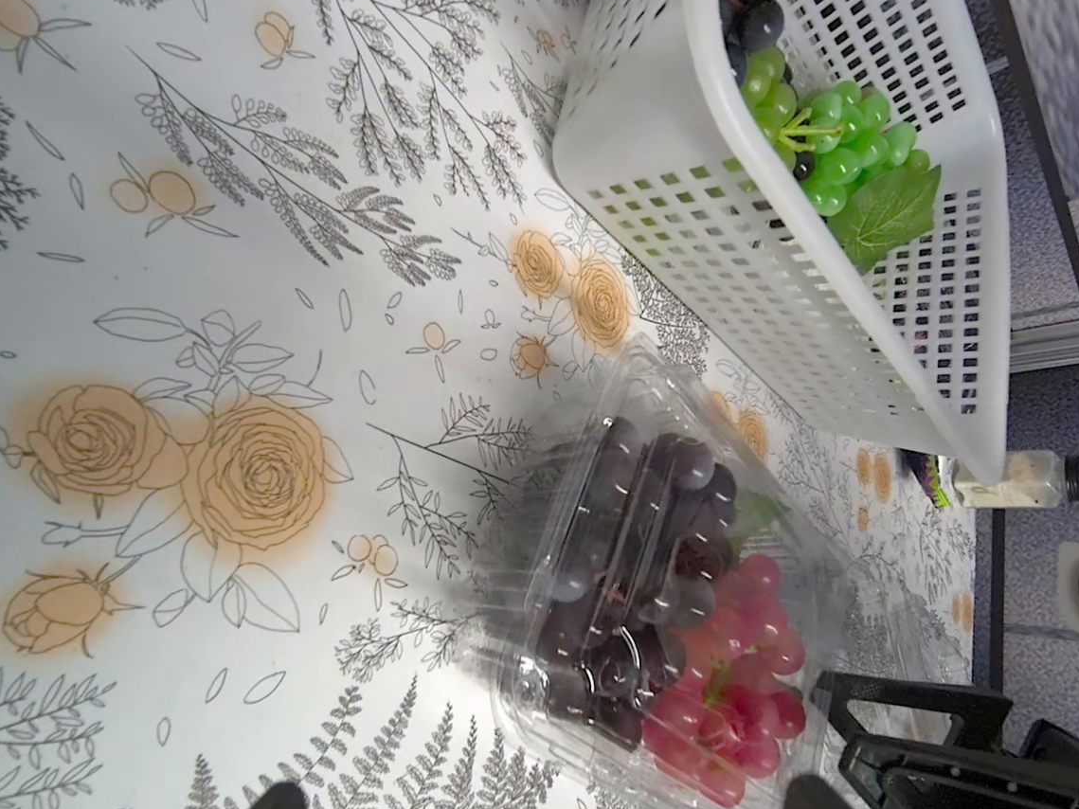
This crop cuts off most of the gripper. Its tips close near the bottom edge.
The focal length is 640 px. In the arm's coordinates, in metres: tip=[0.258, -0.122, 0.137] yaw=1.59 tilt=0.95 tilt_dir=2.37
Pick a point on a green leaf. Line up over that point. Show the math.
Green leaf: pixel (885, 216)
Where the gripper would land: (238, 681)
Offset right in the image ≈ 0.367 m
Offset up in the image ≈ 0.231 m
Image right, in the arm's axes = (cos(yaw), sin(yaw)) = (cos(1.59), sin(1.59)) = (-0.019, 1.000)
Image up, in the arm's axes = (-sin(yaw), cos(yaw)) = (-1.000, -0.019)
Move = offset right * image right + offset up * image up = 0.367 * (-0.019, 1.000) + 0.231 * (-1.000, -0.019) = (-0.238, 0.363) m
Target = tip + move = (0.258, -0.122) + (-0.238, 0.363) = (0.020, 0.241) m
Length of the move = sqrt((-0.238)^2 + 0.363^2) = 0.434 m
Lined up already (within 0.02 m)? 0.434 >= 0.02, so no
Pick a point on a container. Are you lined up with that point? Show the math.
Container: pixel (671, 602)
Where the gripper would land: (238, 681)
Offset right in the image ≈ 0.121 m
Offset up in the image ≈ 0.016 m
Image right, in the arm's axes = (cos(yaw), sin(yaw)) = (cos(1.59), sin(1.59)) = (-0.019, 1.000)
Image up, in the arm's axes = (-sin(yaw), cos(yaw)) = (-1.000, -0.019)
Move = offset right * image right + offset up * image up = 0.121 * (-0.019, 1.000) + 0.016 * (-1.000, -0.019) = (-0.018, 0.121) m
Target = tip + move = (0.258, -0.122) + (-0.018, 0.121) = (0.240, -0.001) m
Length of the move = sqrt((-0.018)^2 + 0.121^2) = 0.122 m
Lined up (within 0.02 m)? 0.122 >= 0.02, so no
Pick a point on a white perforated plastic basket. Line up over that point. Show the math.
White perforated plastic basket: pixel (885, 350)
Where the gripper would land: (238, 681)
Offset right in the image ≈ 0.207 m
Offset up in the image ≈ 0.108 m
Image right, in the arm's axes = (cos(yaw), sin(yaw)) = (cos(1.59), sin(1.59)) = (-0.019, 1.000)
Image up, in the arm's axes = (-sin(yaw), cos(yaw)) = (-1.000, -0.019)
Move = offset right * image right + offset up * image up = 0.207 * (-0.019, 1.000) + 0.108 * (-1.000, -0.019) = (-0.112, 0.205) m
Target = tip + move = (0.258, -0.122) + (-0.112, 0.205) = (0.146, 0.083) m
Length of the move = sqrt((-0.112)^2 + 0.205^2) = 0.234 m
Lined up already (within 0.02 m)? 0.234 >= 0.02, so no
